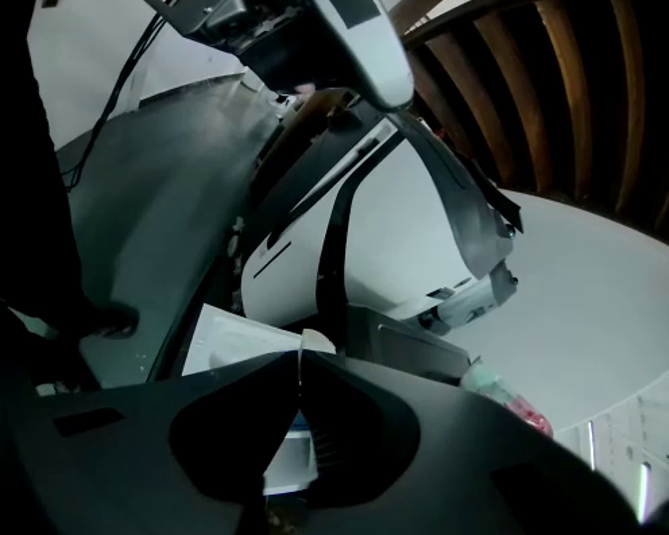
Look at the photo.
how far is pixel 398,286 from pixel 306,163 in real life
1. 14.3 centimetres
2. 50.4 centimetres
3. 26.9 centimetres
2.

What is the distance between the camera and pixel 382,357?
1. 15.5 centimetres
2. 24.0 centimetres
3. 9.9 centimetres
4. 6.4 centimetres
2.

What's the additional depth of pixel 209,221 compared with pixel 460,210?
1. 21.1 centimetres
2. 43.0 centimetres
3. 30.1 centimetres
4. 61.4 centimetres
4.

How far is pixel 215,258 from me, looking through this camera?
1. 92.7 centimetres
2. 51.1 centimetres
1.

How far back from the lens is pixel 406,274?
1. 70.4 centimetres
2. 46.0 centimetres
2.

